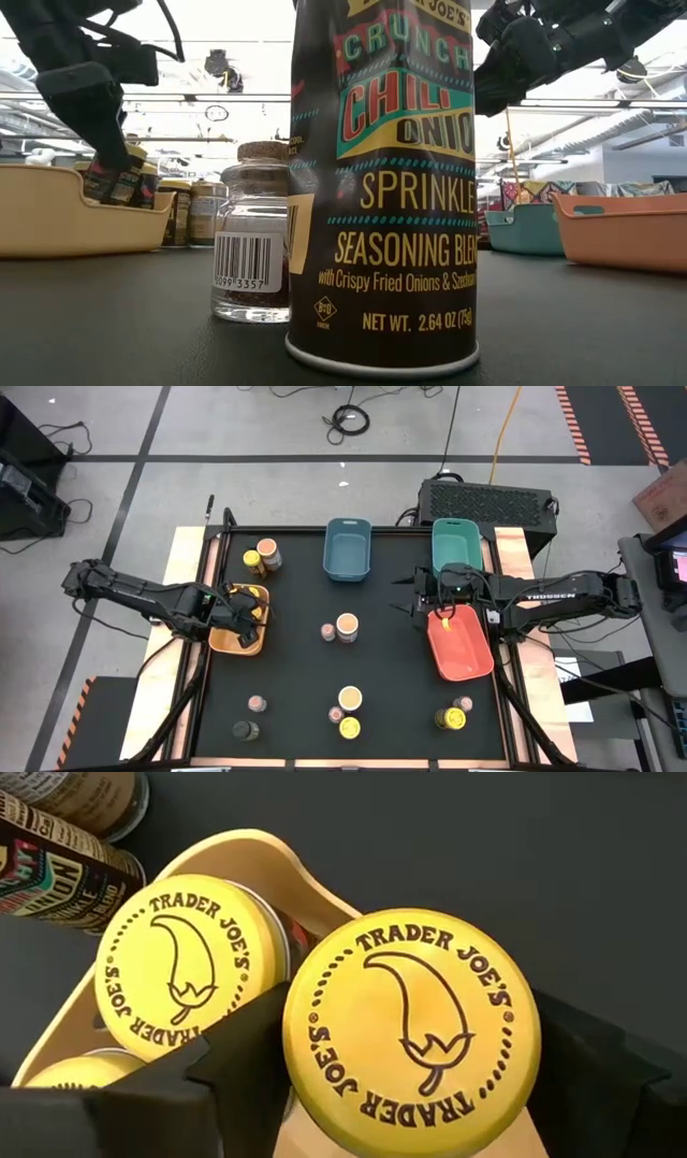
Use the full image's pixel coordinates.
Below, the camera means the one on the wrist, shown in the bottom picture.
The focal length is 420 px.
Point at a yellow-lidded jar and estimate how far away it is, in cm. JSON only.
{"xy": [410, 1032], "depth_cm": 7.4}
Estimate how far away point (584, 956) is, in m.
0.194
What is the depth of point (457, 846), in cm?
21.0
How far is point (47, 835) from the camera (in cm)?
16.8
